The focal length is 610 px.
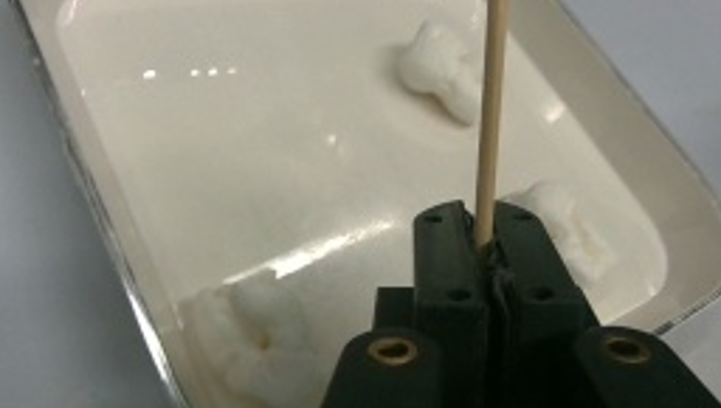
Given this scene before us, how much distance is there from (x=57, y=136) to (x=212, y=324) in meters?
0.059

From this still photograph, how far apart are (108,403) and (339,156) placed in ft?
0.246

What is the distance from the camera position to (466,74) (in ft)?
0.541

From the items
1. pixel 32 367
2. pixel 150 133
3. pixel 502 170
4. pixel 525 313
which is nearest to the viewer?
pixel 525 313

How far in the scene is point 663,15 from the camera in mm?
252

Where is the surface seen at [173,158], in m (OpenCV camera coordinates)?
(-0.041, -0.010, 0.138)

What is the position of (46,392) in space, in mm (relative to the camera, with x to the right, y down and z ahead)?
(-53, 32, 106)

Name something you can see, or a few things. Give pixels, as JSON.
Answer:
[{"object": "thin wooden stick", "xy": [491, 52]}]

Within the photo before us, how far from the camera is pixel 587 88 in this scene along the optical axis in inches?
7.27

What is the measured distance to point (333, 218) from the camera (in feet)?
0.464

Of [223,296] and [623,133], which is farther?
[623,133]

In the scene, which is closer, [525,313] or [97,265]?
[525,313]

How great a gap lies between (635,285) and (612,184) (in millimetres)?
34

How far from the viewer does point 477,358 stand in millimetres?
74

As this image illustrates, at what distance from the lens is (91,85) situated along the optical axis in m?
0.142

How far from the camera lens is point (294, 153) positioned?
148 millimetres

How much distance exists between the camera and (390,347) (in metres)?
0.072
